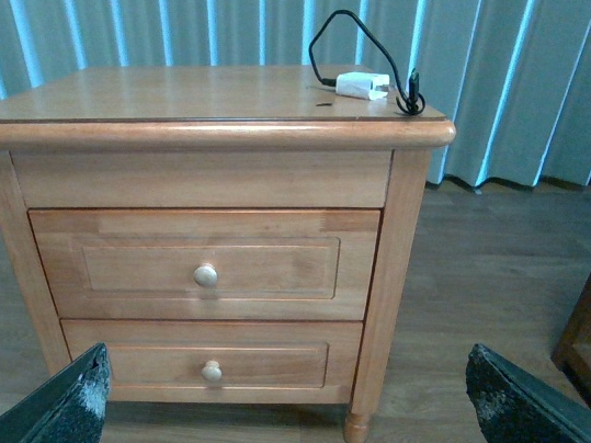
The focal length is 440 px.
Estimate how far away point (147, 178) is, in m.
0.44
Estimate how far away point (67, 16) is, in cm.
126.7
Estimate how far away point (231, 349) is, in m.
0.56
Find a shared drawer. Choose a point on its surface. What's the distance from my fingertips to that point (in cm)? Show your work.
Where the fingertips would meet: pixel (278, 354), depth ≈ 10.0 cm
Shared drawer: pixel (339, 179), depth ≈ 43.4 cm
Forward = object depth - fingertip depth = 43.4 - 10.0 = 33.4 cm
Right of the fingertips ≈ 8.7 cm
Down from the fingertips ≈ -9.9 cm
Distance = sqrt(forward^2 + right^2 + down^2) = sqrt(33.4^2 + 8.7^2 + (-9.9)^2) = 35.9 cm
